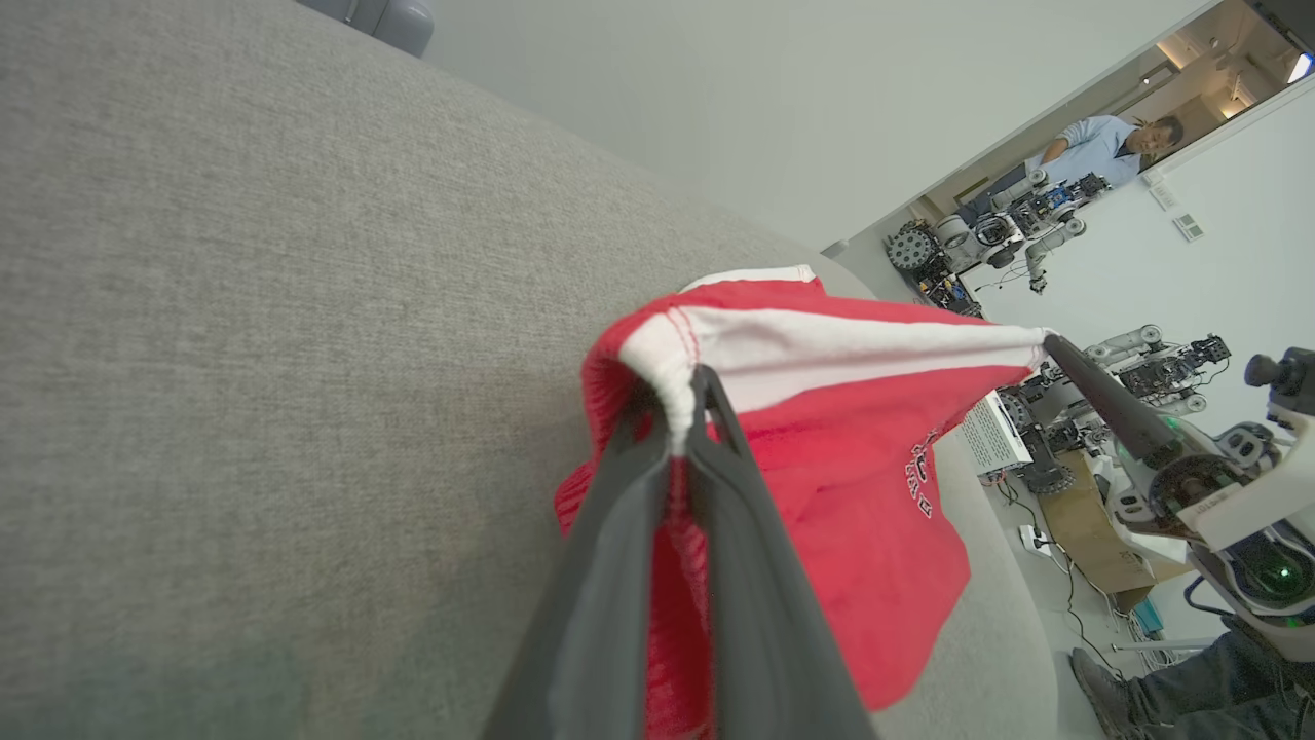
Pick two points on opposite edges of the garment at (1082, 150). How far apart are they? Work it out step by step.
Actual span ≈ 30.3 cm
Opposite edges: (1082, 119), (1082, 176)
Span in the image = 176 - 119 = 57 px
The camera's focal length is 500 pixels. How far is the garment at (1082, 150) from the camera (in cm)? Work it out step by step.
Distance = focal length * actual span / span in the image = 500 * 30.3 / 57 = 265.8 cm
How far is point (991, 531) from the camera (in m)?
0.459
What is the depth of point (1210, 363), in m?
2.254
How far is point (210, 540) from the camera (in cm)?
9.3
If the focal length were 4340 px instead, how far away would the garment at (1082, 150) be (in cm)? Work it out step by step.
Distance = focal length * actual span / span in the image = 4340 * 30.3 / 57 = 2307.1 cm
